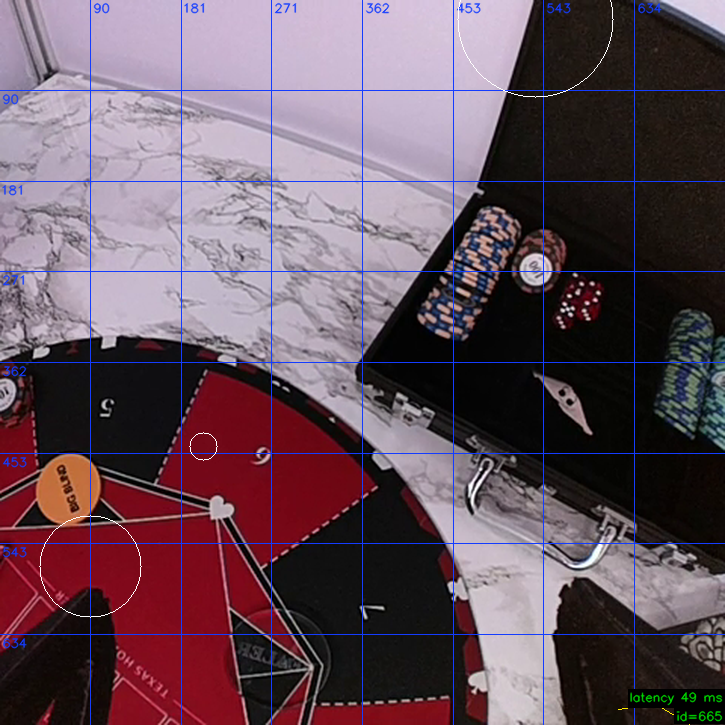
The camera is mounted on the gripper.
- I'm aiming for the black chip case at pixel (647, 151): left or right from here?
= right
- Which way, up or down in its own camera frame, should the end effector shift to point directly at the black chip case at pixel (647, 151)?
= up
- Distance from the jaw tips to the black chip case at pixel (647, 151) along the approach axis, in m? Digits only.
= 0.282
